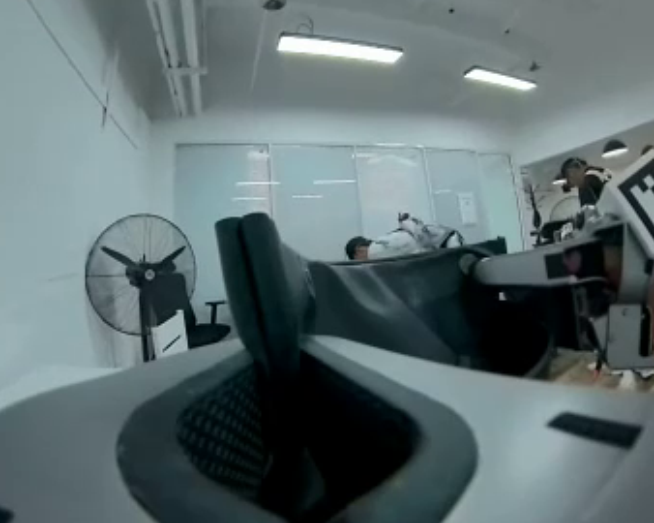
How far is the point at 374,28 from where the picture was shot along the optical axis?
273.1cm

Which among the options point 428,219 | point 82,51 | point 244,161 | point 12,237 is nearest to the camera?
point 12,237

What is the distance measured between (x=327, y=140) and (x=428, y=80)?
2.16 m

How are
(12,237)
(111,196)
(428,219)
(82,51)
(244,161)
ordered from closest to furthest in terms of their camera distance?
(12,237)
(82,51)
(111,196)
(244,161)
(428,219)

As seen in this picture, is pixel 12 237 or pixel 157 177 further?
pixel 157 177

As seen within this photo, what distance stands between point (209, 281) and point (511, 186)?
16.621 ft

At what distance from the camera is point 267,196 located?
333.5 cm

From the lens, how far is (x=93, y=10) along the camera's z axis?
3.359 feet

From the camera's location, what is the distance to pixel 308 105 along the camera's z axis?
3436 millimetres

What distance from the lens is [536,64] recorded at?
262.7 cm

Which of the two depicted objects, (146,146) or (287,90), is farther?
(287,90)

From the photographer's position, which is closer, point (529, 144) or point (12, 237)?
point (12, 237)

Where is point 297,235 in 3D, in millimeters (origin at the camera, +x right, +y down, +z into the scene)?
(-353, -304, 3472)

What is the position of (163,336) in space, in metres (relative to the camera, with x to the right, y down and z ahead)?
(-0.768, 0.392, 1.304)

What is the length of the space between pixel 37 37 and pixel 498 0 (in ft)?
15.07

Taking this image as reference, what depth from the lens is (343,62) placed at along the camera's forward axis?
3490mm

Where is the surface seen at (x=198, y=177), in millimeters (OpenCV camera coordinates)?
(-1480, -931, 3043)

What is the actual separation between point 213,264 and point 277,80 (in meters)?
2.49

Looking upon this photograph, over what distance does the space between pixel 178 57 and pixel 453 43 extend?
3538 mm

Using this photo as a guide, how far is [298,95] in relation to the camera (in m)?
3.38

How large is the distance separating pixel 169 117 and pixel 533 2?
499.4 cm

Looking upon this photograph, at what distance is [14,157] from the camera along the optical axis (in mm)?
689

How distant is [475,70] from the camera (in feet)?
9.07
